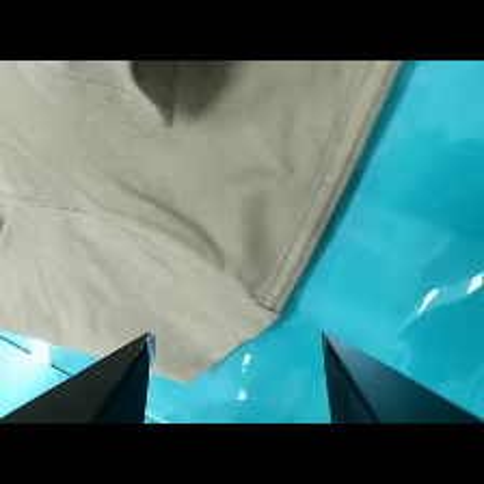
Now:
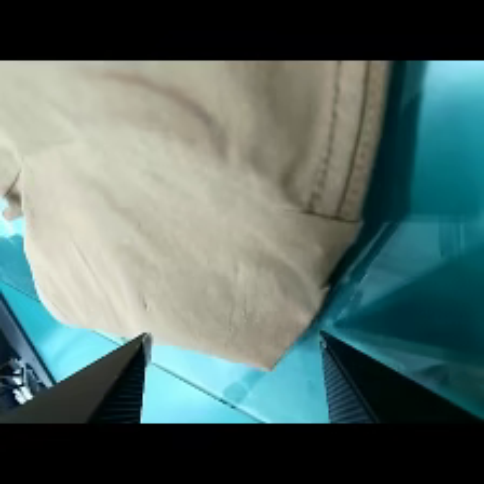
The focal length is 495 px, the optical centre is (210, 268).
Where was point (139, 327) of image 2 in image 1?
[81, 342]
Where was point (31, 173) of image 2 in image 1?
[27, 215]
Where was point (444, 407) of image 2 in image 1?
on the gripper
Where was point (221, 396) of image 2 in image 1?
hidden
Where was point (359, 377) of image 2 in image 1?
on the gripper
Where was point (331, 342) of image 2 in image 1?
on the gripper
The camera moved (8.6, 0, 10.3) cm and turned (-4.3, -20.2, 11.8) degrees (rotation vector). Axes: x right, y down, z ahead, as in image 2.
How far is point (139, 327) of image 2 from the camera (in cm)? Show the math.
In image 1: (81, 342)
Lens distortion: small
Corrected for the turn = (81, 342) rotated by (4.3, 20.2, -11.8) degrees = (271, 309)
Shift in x = 271 - 139 = 132 px
Pixels from centre = 271 - 210 = 61 px
Depth = (focal length * move right - pixels from centre * move ahead) / shift = (495 * 8.6 - 61 * 10.3) / 132 = (4257 - 628.3) / 132 = 3628.7 / 132 = 27.5 cm
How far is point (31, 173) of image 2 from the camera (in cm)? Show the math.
In image 1: (27, 215)
Lens distortion: small
Corrected for the turn = (27, 215) rotated by (4.3, 20.2, -11.8) degrees = (197, 201)
Shift in x = 197 - 31 = 166 px
Pixels from centre = 197 - 210 = -13 px
Depth = (focal length * move right - pixels from centre * move ahead) / shift = (495 * 8.6 - (-13) * 10.3) / 166 = (4257 - (-133.9)) / 166 = 4390.9 / 166 = 26.5 cm
